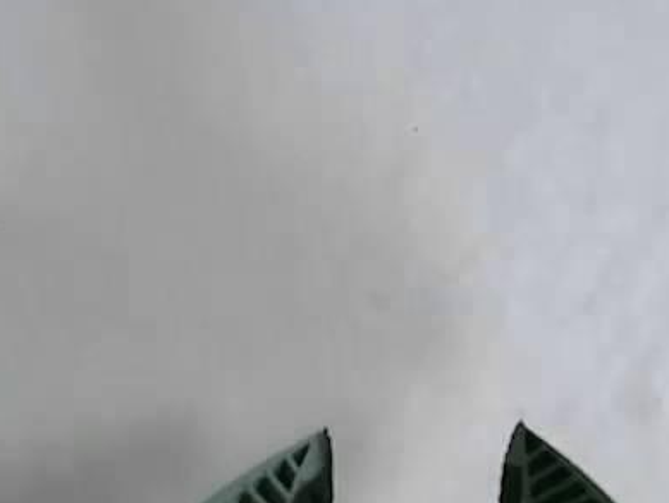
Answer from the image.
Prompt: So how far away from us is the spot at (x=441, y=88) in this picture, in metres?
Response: I'd estimate 0.149 metres.

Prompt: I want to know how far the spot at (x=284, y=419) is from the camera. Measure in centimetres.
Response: Maybe 14.7 centimetres.

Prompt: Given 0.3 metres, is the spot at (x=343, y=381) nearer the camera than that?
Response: Yes.

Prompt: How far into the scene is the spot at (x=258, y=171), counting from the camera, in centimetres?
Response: About 15.1 centimetres from the camera.

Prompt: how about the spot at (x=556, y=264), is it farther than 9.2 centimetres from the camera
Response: Yes.

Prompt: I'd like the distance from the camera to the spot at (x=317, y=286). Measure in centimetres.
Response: Depth: 14.8 centimetres.

